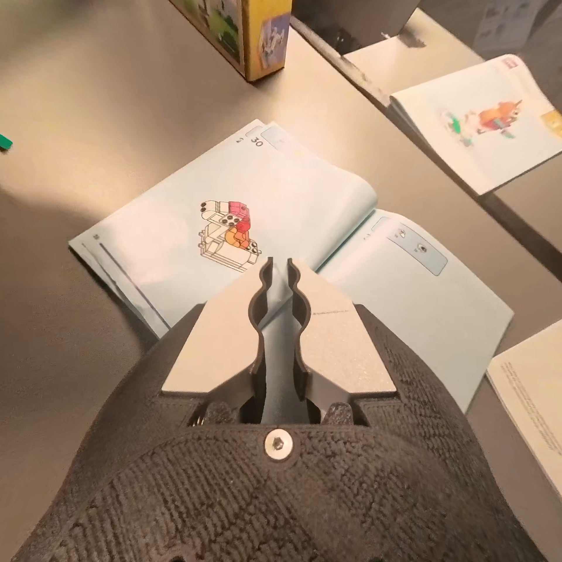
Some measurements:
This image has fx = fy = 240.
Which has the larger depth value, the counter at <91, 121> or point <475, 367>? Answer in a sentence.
Of the counter at <91, 121> and point <475, 367>, the more remote from the camera is the counter at <91, 121>.

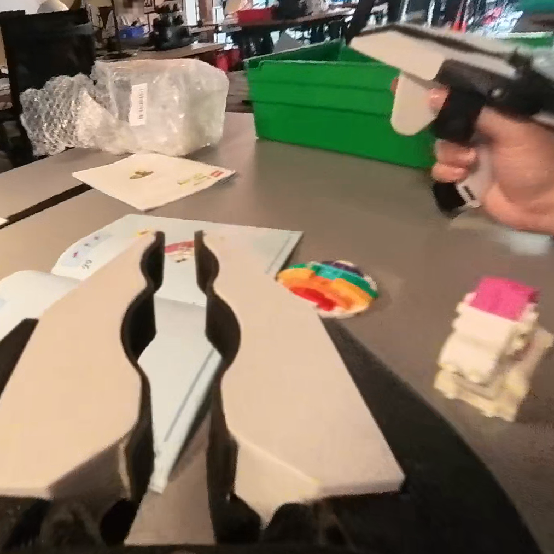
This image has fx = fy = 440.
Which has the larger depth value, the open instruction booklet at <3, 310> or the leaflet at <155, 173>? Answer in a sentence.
Of the open instruction booklet at <3, 310> and the leaflet at <155, 173>, the more remote from the camera is the leaflet.

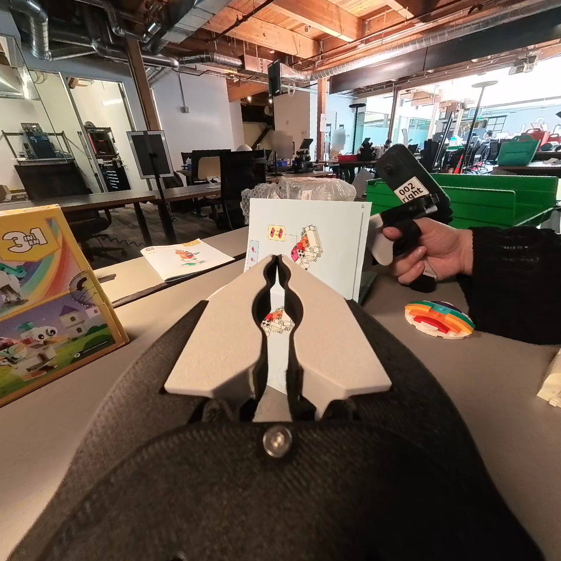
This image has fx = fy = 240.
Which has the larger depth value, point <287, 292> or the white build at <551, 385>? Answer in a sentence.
Of point <287, 292> and the white build at <551, 385>, the more remote from the camera is the white build at <551, 385>.

